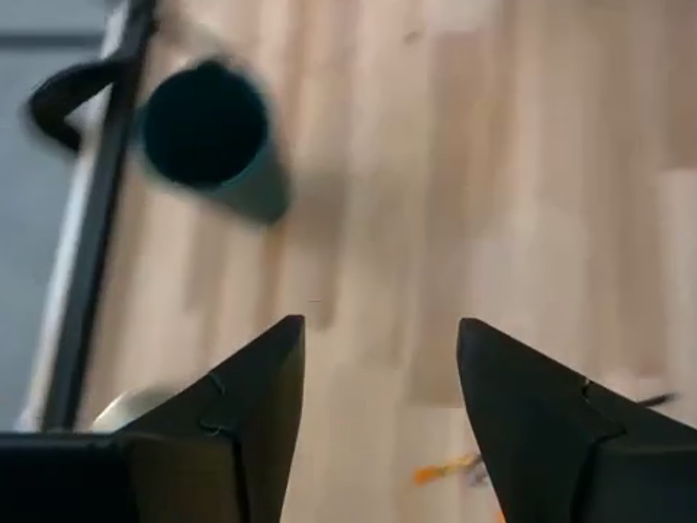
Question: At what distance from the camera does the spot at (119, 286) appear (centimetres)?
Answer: 35.7

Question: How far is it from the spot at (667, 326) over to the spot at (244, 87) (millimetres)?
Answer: 307

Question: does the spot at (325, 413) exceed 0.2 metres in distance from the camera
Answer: Yes

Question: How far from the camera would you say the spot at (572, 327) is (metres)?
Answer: 0.314

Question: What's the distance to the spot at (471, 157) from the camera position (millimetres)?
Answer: 349

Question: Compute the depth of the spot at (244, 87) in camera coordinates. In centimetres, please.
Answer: 27.7

